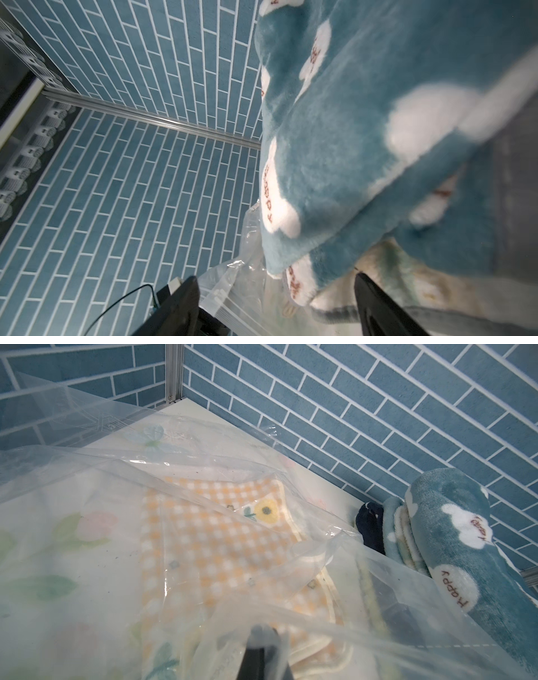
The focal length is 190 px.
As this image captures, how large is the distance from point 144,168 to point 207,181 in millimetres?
247

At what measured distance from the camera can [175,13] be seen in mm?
457

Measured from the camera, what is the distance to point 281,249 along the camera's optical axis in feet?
0.438

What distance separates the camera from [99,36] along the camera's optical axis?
52.5 cm

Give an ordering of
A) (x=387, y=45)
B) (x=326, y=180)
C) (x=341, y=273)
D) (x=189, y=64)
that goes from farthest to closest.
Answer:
(x=189, y=64), (x=341, y=273), (x=326, y=180), (x=387, y=45)

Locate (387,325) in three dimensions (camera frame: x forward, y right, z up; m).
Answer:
(0.067, 0.042, -0.050)

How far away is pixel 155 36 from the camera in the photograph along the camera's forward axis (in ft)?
1.675

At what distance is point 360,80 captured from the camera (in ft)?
0.224

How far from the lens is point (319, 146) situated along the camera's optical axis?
0.086 meters

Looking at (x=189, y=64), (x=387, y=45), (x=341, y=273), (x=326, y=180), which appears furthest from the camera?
(x=189, y=64)

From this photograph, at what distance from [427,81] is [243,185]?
0.827 meters

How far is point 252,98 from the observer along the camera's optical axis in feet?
2.247

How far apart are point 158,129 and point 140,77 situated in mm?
223

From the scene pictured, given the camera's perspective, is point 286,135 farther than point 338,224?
Yes

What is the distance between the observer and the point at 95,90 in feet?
2.366

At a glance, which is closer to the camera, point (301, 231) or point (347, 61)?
point (347, 61)

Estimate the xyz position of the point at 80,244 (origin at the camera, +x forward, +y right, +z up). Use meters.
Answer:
(0.625, -0.636, -0.220)

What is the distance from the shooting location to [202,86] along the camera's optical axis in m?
0.658

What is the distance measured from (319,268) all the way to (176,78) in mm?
716

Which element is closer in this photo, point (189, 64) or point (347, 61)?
point (347, 61)

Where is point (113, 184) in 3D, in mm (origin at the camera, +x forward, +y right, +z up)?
(707, -594, -40)

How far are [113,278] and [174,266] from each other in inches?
7.25

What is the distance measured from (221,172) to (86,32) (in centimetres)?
56.7
